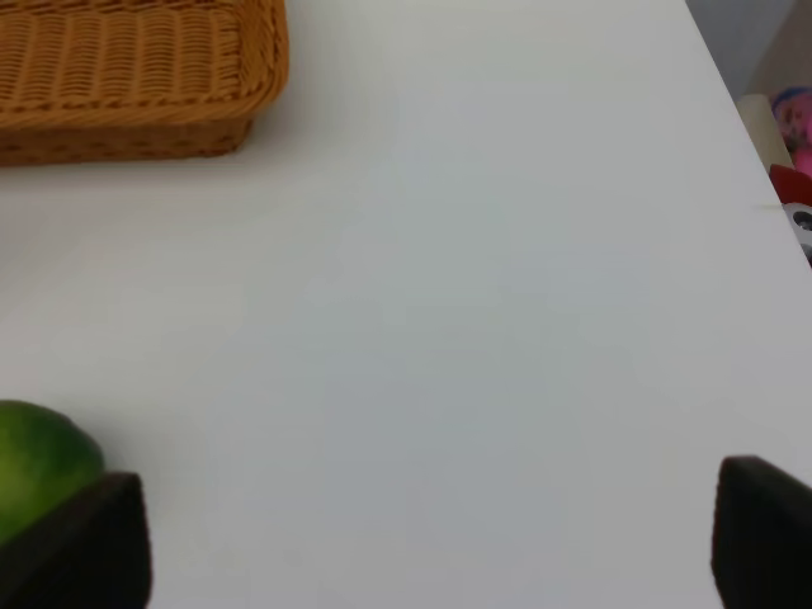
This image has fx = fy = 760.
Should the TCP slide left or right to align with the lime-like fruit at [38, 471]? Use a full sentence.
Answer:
To center on the lime-like fruit at [38, 471], the arm must translate left.
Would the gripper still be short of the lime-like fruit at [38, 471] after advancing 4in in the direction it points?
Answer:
Yes.
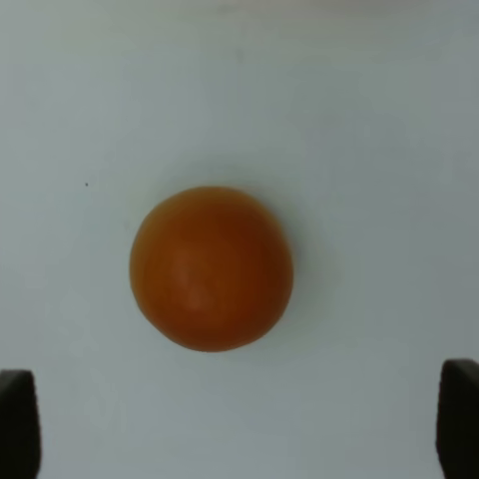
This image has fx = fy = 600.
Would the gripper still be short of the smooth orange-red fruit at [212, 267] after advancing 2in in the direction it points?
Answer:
Yes.
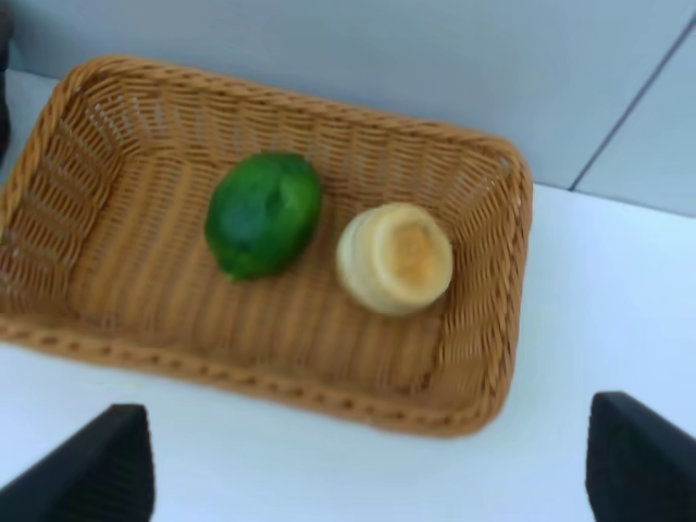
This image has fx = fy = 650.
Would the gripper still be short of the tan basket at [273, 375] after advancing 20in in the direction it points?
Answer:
No.
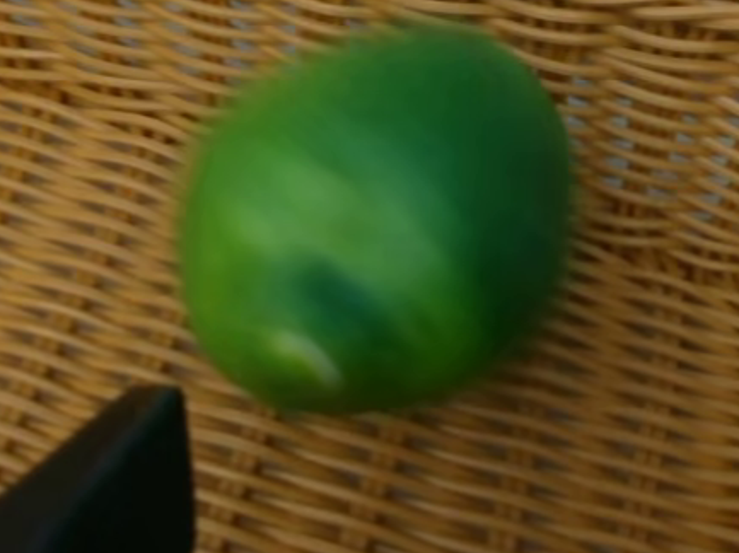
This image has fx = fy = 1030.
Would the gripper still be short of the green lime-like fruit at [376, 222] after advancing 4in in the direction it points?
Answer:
No.
